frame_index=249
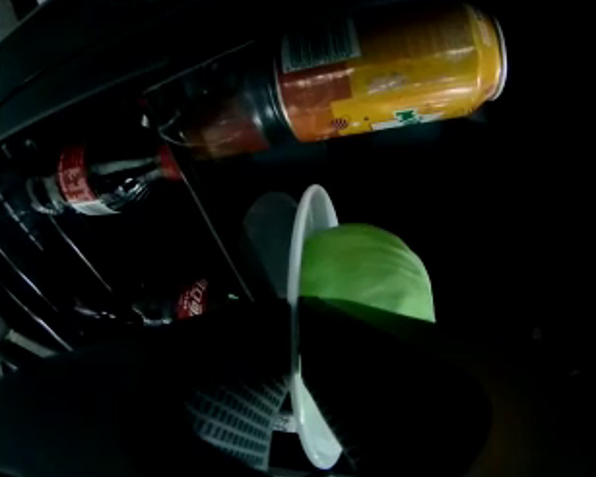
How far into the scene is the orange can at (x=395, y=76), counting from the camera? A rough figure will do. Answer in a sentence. The picture puts the orange can at (x=395, y=76) at a depth of 116 millimetres.
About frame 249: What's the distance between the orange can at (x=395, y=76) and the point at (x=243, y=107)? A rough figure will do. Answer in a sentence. The vector from the orange can at (x=395, y=76) to the point at (x=243, y=107) has a length of 76 millimetres.
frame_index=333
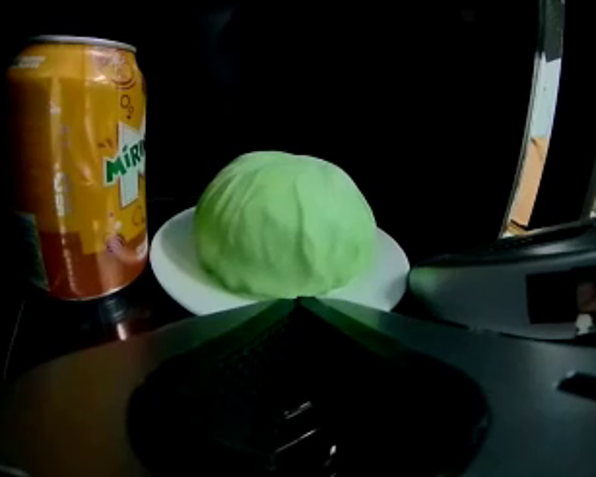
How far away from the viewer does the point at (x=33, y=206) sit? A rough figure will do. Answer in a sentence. The camera's distance to the point at (x=33, y=206) comes out to 93 millimetres.
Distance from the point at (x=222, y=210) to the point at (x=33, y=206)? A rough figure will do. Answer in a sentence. Taking depth into account, the point at (x=33, y=206) and the point at (x=222, y=210) are 83 millimetres apart.
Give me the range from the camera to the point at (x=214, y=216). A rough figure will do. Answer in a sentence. From the viewpoint of this photo, the point at (x=214, y=216) is 142 millimetres away.
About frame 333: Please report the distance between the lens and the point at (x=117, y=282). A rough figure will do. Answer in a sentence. Relative to the camera, the point at (x=117, y=282) sits at a depth of 131 millimetres.
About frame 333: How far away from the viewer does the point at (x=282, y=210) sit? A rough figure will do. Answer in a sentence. Relative to the camera, the point at (x=282, y=210) sits at a depth of 139 millimetres.
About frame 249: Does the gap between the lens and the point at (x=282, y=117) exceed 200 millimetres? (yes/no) No.
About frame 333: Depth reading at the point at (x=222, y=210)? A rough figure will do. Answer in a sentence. The scene depth at the point at (x=222, y=210) is 141 millimetres.
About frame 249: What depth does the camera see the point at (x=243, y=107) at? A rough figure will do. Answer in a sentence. The distance from the camera to the point at (x=243, y=107) is 135 millimetres.
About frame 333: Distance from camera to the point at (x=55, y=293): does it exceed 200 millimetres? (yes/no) No.
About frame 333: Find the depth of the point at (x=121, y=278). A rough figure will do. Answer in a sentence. The estimated depth of the point at (x=121, y=278) from the camera is 133 millimetres.
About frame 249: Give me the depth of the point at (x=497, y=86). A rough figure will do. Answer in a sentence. The distance between the lens and the point at (x=497, y=86) is 116 millimetres.
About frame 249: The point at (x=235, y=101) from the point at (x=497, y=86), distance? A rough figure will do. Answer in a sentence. The straight-line distance between the point at (x=235, y=101) and the point at (x=497, y=86) is 135 millimetres.
